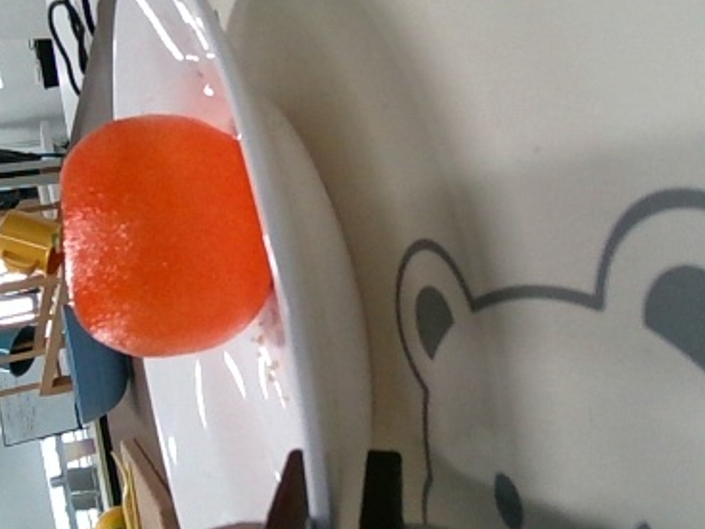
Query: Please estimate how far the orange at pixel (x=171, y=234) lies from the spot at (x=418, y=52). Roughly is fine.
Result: Approximately 0.08 metres.
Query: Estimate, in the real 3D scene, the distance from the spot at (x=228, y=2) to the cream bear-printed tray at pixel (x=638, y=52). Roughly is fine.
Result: Approximately 0.19 metres.
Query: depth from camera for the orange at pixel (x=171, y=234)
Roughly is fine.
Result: Approximately 0.19 metres.
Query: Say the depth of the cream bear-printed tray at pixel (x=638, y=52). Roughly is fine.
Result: Approximately 0.09 metres.
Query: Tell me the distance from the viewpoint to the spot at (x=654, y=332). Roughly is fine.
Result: Approximately 0.10 metres.
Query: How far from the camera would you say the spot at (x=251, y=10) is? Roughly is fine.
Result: Approximately 0.23 metres.
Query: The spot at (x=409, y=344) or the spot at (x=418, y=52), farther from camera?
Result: The spot at (x=409, y=344).
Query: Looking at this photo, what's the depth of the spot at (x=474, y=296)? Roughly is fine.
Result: Approximately 0.14 metres.
